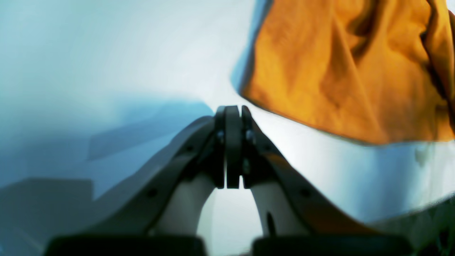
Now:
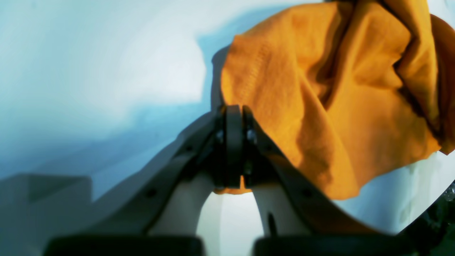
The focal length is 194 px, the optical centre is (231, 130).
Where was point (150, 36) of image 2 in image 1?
out of view
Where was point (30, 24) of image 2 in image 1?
out of view
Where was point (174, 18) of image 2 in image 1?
out of view
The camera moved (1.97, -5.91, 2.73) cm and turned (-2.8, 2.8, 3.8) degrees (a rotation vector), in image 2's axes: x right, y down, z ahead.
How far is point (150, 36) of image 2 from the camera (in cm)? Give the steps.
Match in image 1: out of view, so can't triangulate
Depth ≈ 11.1 cm
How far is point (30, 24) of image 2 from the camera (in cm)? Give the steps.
Match in image 1: out of view, so can't triangulate
Depth ≈ 8.9 cm
